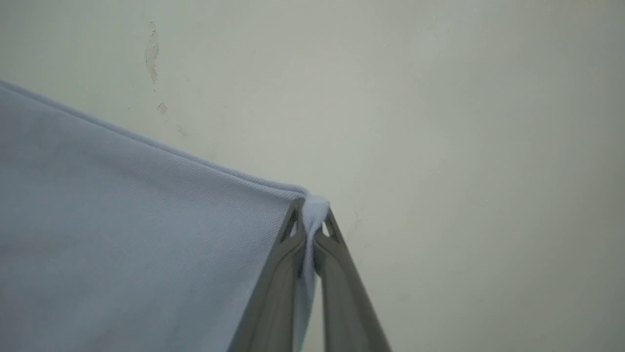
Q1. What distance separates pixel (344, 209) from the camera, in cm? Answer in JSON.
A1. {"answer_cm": 33.1}

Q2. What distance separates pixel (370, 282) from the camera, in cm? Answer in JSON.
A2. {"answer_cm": 34.2}

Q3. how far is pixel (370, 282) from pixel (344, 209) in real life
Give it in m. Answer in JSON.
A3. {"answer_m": 0.114}

